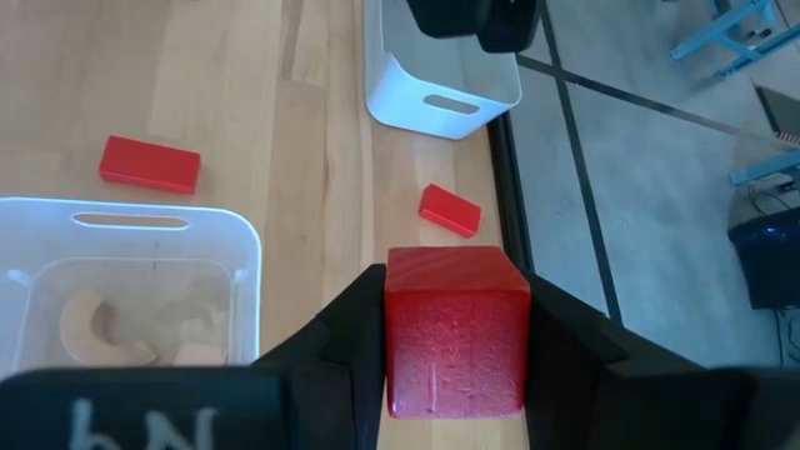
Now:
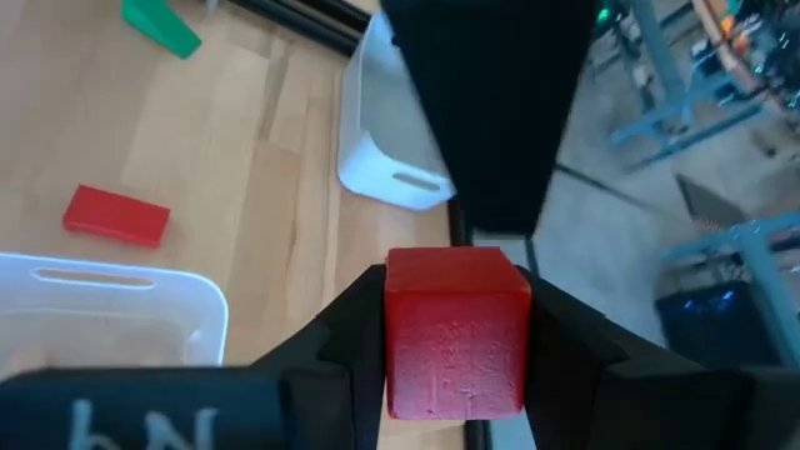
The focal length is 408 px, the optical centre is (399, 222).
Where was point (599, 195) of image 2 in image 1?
[661, 118]
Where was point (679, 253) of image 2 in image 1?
[758, 174]
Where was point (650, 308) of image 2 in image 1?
[724, 236]
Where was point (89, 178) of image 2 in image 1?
[118, 129]
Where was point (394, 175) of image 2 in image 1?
[425, 99]
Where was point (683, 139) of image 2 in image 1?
[764, 43]
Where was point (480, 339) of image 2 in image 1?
moved
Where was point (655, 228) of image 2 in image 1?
[729, 149]
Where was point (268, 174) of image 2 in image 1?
[294, 112]
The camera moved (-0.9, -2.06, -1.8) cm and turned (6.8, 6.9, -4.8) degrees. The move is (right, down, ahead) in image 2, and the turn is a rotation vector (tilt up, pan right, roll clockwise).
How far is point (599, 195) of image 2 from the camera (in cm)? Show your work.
Same point in image 1: (661, 118)
Lens distortion: small
Corrected for the turn = (661, 118) rotated by (-6.8, -6.9, 4.8) degrees = (597, 192)
Parallax in y = 192 - 195 = -3 px, too small to triangulate
Estimated depth ≈ 254.2 cm
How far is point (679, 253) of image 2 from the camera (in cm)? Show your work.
Same point in image 1: (758, 174)
Lens distortion: small
Corrected for the turn = (758, 174) rotated by (-6.8, -6.9, 4.8) degrees = (679, 250)
Parallax in y = 250 - 253 = -3 px, too small to triangulate
Estimated depth ≈ 263.9 cm
